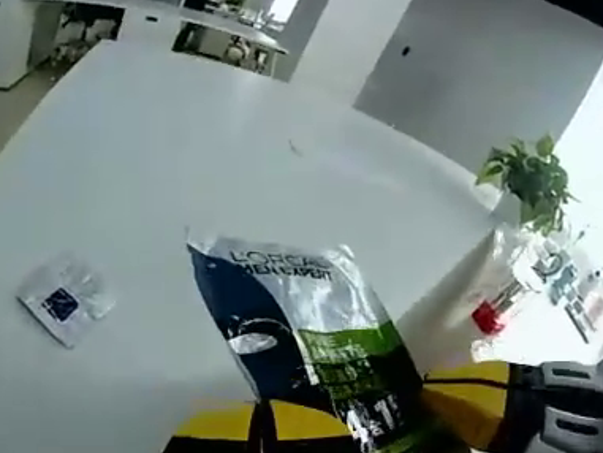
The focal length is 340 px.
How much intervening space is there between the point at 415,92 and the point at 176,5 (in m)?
2.364

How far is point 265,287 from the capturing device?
0.152 meters

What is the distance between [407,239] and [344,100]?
2.520 meters

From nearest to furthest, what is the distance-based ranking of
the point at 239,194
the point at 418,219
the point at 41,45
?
the point at 239,194
the point at 418,219
the point at 41,45

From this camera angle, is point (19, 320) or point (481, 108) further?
point (481, 108)

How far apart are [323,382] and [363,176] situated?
1.868ft

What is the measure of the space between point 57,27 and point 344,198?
10.666 feet

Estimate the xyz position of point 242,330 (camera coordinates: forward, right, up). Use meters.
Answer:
(0.132, -0.024, -0.043)

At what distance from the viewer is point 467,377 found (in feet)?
0.471

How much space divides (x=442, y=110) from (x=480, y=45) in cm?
73.8

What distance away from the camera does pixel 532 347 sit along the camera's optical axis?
49.8 centimetres

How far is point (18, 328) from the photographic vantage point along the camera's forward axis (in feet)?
0.521

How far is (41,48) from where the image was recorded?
6.213 feet

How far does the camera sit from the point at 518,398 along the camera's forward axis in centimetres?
12.0

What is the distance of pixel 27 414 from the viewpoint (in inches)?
4.90

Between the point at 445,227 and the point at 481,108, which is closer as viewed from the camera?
the point at 445,227

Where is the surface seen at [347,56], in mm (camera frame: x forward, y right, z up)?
(2496, 413, 1398)

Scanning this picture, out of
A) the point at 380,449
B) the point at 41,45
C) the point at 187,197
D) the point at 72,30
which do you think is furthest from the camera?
the point at 72,30

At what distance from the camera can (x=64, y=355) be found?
16.7 cm

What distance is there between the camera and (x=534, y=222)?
3.195 feet

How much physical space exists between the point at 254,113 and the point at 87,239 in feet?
1.652

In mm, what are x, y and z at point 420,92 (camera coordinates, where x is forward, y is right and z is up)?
(2840, 1142, 1254)
